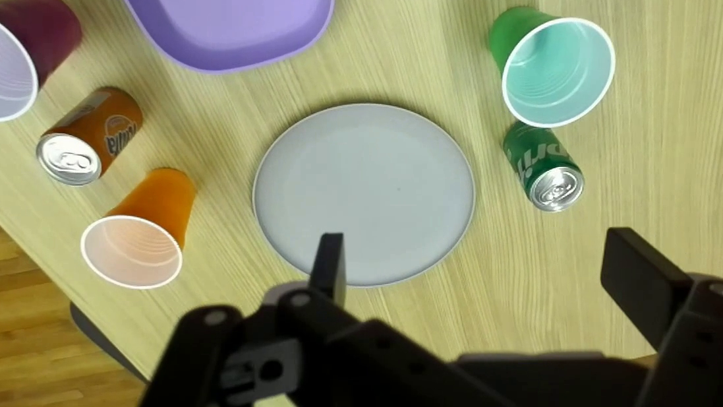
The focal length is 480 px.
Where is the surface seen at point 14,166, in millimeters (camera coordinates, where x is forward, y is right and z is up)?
(557, -387, 42)

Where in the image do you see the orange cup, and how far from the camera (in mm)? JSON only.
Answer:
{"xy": [155, 207], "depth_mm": 482}

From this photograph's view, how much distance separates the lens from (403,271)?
0.65 m

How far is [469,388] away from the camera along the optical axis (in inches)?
3.04

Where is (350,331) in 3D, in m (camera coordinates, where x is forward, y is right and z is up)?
(0.098, -0.002, -0.026)

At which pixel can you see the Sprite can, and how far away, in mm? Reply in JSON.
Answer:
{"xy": [543, 167], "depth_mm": 456}

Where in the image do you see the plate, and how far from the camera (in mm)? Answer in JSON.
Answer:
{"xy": [364, 187], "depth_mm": 578}

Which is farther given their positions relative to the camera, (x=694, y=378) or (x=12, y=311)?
(x=12, y=311)

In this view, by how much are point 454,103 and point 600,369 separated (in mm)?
460

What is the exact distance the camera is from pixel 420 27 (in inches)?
18.76

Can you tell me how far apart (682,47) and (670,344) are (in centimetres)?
53.0

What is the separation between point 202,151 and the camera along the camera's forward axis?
551 millimetres

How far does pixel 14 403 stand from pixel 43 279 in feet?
2.30

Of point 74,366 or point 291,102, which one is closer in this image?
point 291,102

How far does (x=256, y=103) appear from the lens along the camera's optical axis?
1.707ft

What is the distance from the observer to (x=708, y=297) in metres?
0.10

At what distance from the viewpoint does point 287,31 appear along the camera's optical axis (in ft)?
1.56

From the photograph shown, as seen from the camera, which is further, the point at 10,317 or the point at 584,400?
the point at 10,317

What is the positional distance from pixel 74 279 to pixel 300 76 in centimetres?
41.7

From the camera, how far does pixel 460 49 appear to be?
490 mm
